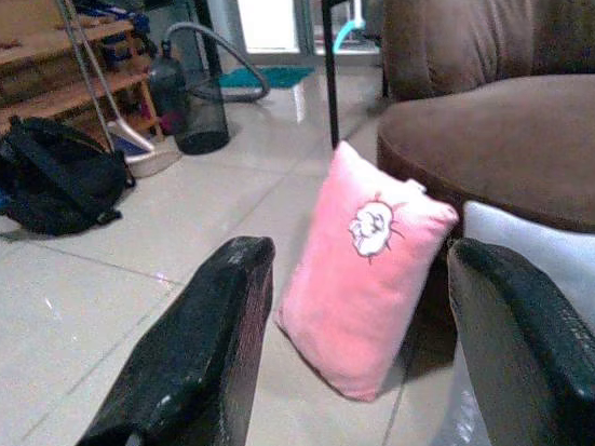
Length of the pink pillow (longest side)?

It's 13.0 inches long.

